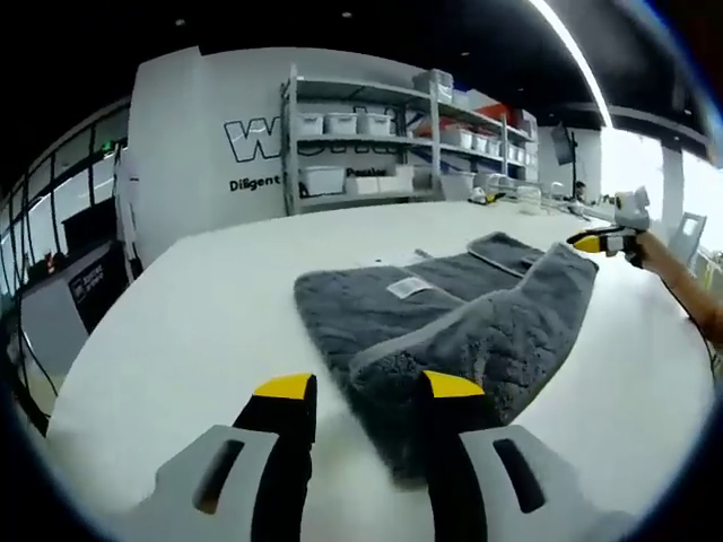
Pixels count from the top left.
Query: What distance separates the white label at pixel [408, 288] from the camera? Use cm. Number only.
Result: 26
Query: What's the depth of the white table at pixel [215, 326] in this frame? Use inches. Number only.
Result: 8
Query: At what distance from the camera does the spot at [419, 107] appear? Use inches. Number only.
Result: 100
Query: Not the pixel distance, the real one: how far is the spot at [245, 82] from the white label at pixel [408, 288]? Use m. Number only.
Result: 2.77
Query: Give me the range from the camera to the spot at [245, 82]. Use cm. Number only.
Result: 168
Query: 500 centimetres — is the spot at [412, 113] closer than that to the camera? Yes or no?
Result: yes
